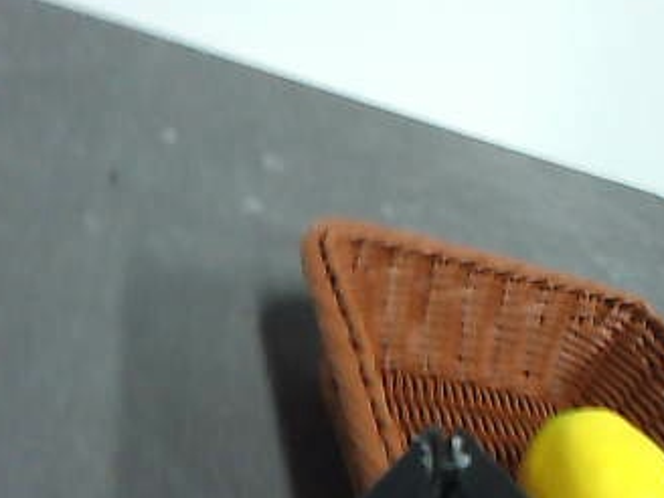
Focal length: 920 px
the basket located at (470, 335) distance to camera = 42.6 cm
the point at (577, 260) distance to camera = 64.6 cm
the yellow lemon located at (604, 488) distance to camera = 30.2 cm
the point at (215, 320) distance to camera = 41.3 cm
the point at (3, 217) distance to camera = 42.7 cm
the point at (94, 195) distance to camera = 47.3 cm
